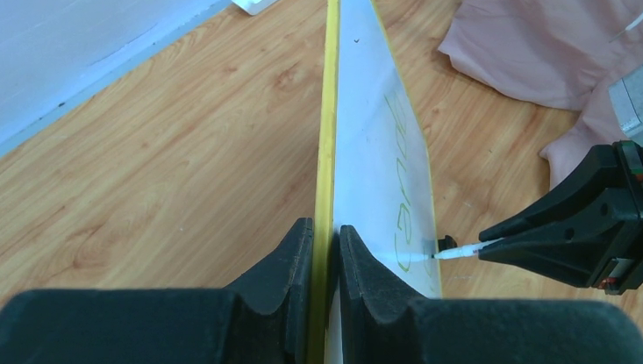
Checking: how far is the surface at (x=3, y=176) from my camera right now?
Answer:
395 mm.
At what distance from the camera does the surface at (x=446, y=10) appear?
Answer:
613 mm.
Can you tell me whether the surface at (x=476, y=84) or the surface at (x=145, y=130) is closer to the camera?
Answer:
The surface at (x=145, y=130).
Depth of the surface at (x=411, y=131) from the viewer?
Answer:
366 mm.
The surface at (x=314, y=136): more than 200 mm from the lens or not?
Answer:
Yes.
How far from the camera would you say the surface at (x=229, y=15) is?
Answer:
544 mm.
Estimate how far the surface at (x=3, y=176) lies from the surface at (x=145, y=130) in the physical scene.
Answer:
145 mm.
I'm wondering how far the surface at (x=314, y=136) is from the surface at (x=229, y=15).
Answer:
234 mm.
